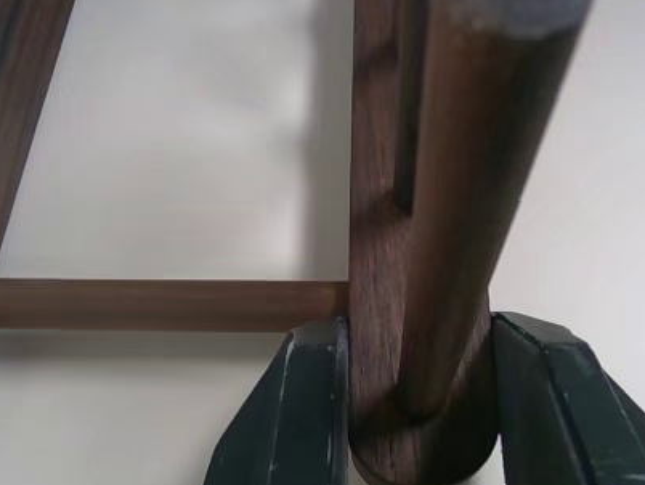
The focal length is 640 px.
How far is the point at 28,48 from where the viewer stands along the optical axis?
0.514ft

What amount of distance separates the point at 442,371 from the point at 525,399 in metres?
0.01

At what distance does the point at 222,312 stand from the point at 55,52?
3.99 inches

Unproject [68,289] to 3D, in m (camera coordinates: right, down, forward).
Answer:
(-0.046, 0.009, 0.119)

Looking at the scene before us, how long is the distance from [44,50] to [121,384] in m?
0.09

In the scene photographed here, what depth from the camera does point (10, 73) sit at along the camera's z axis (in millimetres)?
149

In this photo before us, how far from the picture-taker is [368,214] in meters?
0.11

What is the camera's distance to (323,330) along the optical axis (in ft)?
0.30

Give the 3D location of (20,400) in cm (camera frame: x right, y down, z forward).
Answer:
(-6.0, 3.2, 12.9)

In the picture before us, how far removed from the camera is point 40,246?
0.484 ft

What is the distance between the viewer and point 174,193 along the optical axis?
0.15 m

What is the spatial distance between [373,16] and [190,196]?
0.184ft

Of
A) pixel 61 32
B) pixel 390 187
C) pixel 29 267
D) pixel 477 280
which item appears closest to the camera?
pixel 477 280

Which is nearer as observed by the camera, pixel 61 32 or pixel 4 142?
pixel 4 142

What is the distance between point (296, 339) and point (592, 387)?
39 mm

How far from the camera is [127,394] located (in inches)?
4.95

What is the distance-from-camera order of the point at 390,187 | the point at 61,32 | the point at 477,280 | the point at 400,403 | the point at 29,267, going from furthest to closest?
the point at 61,32, the point at 29,267, the point at 390,187, the point at 400,403, the point at 477,280

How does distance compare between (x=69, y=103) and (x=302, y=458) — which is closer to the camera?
(x=302, y=458)

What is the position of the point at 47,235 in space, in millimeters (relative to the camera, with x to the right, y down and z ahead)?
(-62, -1, 149)

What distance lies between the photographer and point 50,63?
173 millimetres

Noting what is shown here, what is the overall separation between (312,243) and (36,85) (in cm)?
8.4

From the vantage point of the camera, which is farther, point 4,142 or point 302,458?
point 4,142

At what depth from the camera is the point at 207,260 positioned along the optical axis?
138mm
